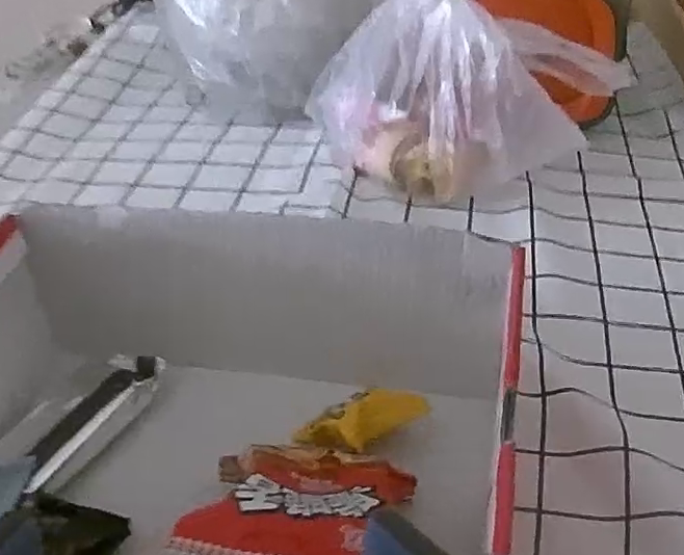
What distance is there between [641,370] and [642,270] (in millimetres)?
98

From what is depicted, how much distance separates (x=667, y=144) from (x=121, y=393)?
0.506 metres

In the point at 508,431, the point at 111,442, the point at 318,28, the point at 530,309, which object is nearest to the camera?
the point at 508,431

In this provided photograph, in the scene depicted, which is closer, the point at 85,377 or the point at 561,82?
the point at 85,377

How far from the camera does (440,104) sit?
1.755ft

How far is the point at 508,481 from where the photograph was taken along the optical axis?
0.843 ft

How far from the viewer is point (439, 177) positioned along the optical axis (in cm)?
55.9

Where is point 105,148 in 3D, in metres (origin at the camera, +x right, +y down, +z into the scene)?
(-0.210, -0.119, 0.671)

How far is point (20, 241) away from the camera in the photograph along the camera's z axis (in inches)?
15.75

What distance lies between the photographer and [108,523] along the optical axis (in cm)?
33.7

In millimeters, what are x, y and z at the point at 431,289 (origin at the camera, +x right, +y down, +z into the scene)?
(44, 5, 380)

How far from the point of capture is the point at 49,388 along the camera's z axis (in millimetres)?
432

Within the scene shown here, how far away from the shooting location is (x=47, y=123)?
2.314ft

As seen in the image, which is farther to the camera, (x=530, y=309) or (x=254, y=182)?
(x=254, y=182)

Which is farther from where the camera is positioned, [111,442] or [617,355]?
[617,355]

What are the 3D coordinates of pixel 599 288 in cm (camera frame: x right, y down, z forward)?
(17.1, 0.5, 49.3)

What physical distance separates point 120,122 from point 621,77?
0.452 meters

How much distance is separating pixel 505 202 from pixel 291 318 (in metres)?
0.231

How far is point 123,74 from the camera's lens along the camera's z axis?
0.782 m

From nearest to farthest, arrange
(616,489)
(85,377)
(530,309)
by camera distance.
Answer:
1. (616,489)
2. (85,377)
3. (530,309)

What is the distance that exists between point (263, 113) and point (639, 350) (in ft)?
1.298

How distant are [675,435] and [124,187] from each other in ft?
1.482

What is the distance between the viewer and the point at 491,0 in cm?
57.6
